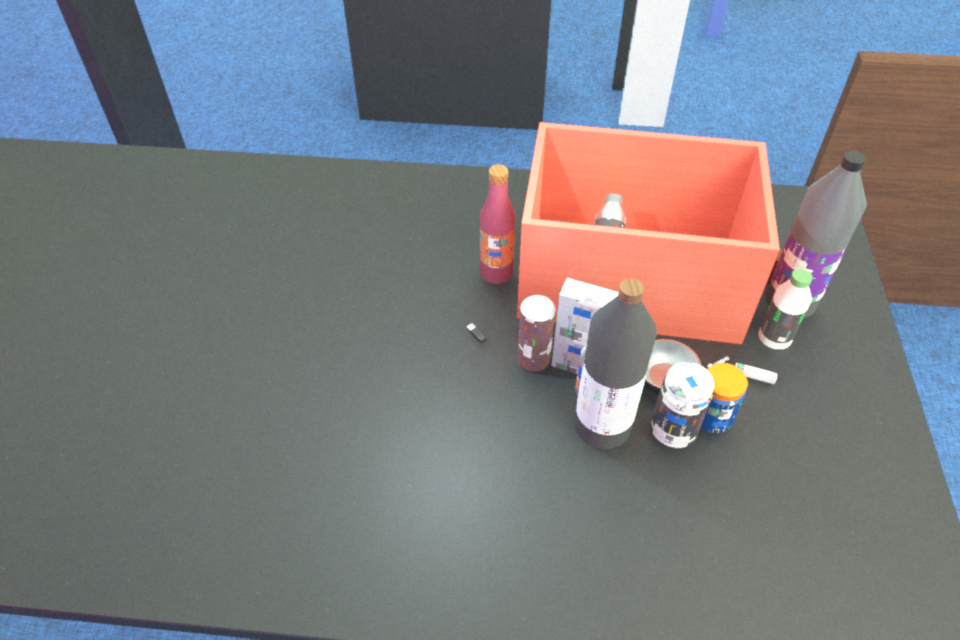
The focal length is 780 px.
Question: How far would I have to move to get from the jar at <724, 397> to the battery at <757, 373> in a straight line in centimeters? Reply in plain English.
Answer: Approximately 16 centimeters.

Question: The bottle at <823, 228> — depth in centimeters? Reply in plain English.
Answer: Looks like 120 centimeters.

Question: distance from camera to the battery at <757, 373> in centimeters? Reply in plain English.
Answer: Roughly 125 centimeters.

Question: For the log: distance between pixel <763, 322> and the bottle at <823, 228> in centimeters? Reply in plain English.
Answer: Somewhere around 19 centimeters.

